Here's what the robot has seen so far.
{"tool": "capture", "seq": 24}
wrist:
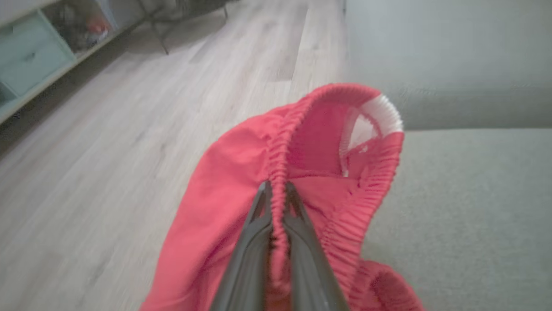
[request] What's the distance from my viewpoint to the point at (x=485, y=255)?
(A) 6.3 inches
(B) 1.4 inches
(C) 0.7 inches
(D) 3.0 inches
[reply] (A)
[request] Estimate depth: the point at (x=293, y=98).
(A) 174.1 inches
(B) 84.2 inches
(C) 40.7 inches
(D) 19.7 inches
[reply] (C)
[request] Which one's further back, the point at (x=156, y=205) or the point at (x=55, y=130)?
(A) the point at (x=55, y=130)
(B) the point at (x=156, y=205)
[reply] (A)
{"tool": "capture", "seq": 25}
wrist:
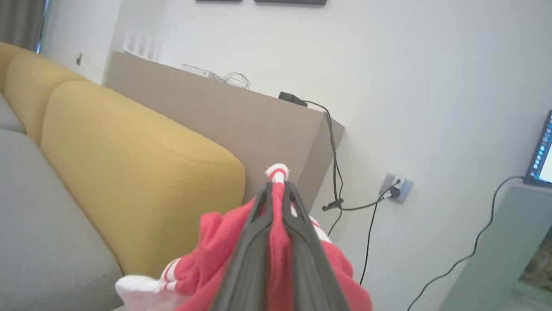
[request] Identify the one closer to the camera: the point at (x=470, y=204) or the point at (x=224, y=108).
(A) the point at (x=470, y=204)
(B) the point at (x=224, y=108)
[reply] (A)
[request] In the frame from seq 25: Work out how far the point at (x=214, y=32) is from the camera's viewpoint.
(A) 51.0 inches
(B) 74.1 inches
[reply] (A)
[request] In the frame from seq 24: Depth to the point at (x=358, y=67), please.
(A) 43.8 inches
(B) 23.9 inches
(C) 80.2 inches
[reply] (B)
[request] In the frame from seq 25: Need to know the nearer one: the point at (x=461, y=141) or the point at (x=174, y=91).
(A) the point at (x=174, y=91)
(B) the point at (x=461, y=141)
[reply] (B)
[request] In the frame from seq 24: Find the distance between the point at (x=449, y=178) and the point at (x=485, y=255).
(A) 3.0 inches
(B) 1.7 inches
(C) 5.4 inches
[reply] (A)
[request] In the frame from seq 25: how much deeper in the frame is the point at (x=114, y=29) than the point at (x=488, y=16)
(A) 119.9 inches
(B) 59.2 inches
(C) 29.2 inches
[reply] (C)
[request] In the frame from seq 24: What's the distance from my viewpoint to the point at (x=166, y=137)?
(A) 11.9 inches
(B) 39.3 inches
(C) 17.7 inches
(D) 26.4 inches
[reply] (B)
